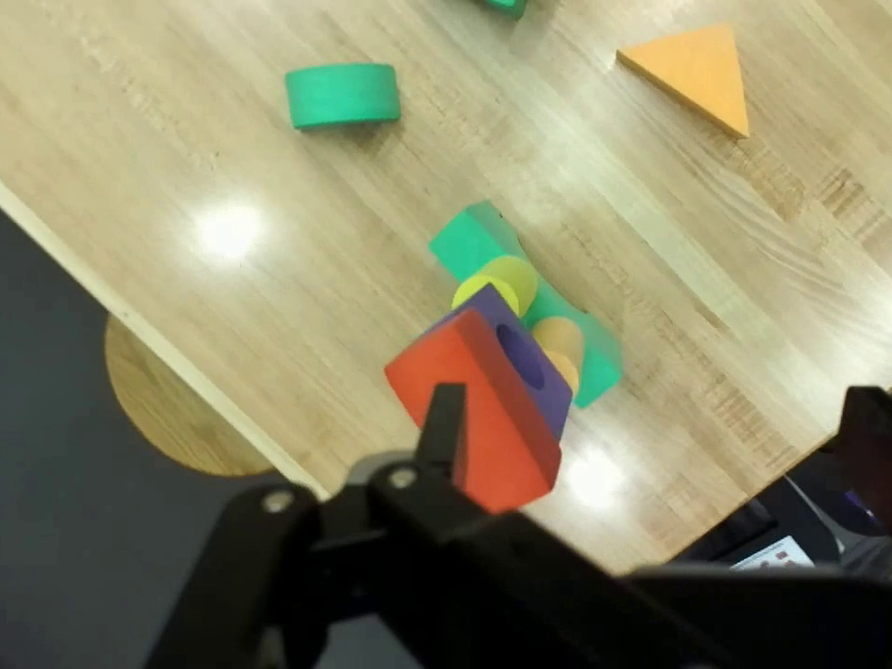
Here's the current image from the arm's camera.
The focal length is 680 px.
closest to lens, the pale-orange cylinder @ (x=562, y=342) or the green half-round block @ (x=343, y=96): pale-orange cylinder
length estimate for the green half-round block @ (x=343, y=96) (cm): 8
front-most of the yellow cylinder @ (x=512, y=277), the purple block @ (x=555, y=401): purple block
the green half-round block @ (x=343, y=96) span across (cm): 4
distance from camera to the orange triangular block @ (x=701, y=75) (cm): 43
